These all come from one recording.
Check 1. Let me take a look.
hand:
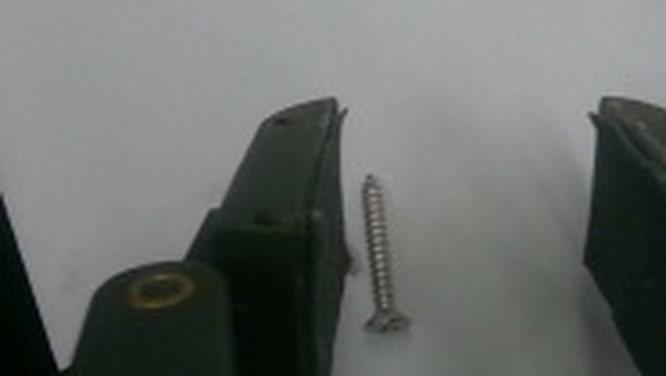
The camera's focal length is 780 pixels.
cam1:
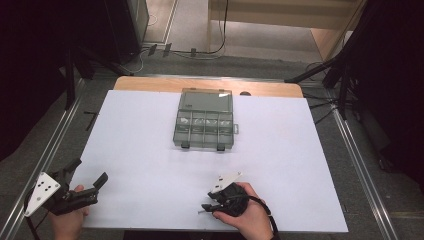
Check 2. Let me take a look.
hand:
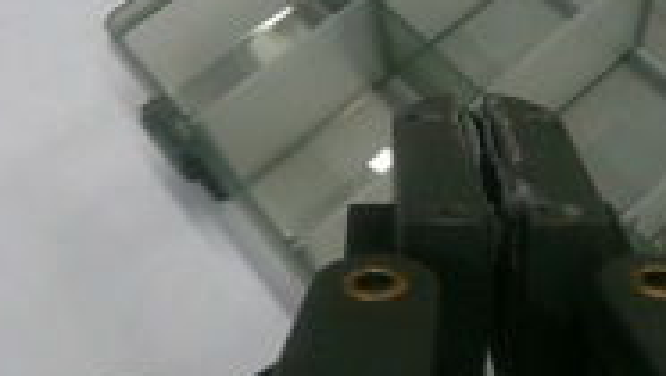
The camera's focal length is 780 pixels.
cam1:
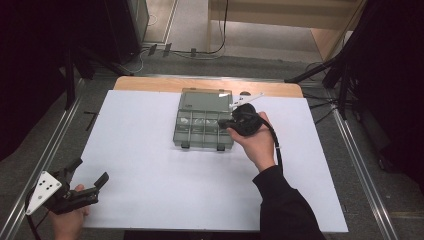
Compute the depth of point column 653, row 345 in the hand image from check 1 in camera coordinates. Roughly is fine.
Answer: 0.08 metres
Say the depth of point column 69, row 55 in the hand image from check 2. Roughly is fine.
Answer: 0.29 metres
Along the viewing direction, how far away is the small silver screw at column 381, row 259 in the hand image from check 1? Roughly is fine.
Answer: 0.12 metres
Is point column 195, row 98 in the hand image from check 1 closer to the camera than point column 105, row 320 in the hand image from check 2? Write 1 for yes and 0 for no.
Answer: 1
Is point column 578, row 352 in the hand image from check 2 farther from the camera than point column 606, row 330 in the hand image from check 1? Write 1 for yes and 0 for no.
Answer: 0
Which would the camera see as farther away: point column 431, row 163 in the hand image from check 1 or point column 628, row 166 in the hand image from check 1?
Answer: Point column 431, row 163 in the hand image from check 1
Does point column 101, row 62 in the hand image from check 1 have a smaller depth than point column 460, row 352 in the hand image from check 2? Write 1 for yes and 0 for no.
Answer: 0
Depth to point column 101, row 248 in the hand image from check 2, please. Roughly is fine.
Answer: 0.25 metres
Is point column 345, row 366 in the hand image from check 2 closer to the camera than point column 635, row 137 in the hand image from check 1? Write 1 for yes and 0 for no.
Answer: 1
